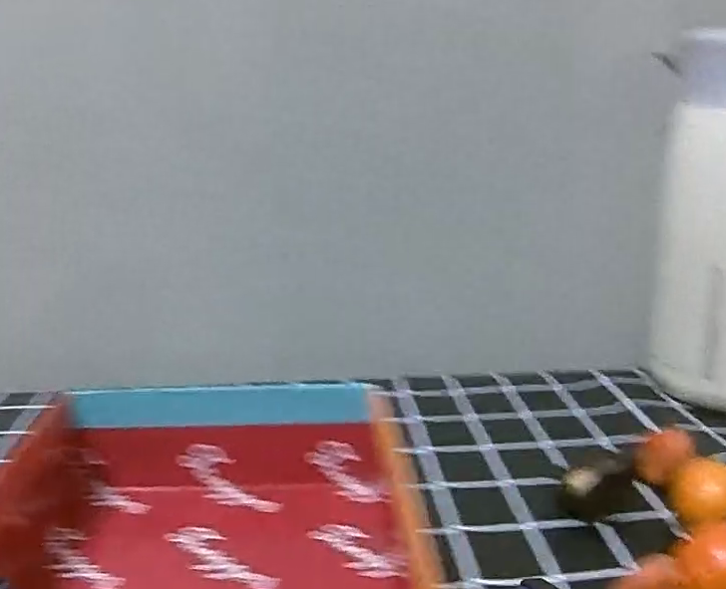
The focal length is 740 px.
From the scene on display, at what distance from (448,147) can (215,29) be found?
19.7 cm

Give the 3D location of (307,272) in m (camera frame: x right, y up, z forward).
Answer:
(-0.043, 0.017, 0.575)

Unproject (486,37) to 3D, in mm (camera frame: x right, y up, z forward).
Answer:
(98, 199, 545)

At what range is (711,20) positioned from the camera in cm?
54.8

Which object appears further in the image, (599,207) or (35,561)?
(599,207)

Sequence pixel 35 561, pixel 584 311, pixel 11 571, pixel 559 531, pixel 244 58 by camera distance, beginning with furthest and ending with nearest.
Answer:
pixel 584 311, pixel 244 58, pixel 559 531, pixel 35 561, pixel 11 571

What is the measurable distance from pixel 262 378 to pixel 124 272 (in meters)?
0.14

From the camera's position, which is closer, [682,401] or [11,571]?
[11,571]

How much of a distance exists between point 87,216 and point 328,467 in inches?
12.06

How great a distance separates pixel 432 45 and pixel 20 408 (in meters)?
0.41

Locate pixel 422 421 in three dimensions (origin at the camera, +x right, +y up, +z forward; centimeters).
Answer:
(3.9, -8.1, 47.6)

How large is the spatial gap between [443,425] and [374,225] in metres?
0.17

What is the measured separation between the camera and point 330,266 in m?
0.57

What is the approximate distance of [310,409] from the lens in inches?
14.80

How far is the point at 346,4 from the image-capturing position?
1.757 feet

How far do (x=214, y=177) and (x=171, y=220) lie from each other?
4.8 centimetres

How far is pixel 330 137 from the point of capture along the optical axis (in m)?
0.56

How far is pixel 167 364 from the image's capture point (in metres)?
0.58

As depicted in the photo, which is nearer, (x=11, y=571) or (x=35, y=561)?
(x=11, y=571)

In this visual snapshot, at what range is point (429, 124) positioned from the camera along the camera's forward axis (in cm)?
55.7

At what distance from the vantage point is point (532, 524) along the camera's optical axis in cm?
34.8

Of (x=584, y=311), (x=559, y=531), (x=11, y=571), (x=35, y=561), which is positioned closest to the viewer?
(x=11, y=571)

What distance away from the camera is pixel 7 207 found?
0.55 metres
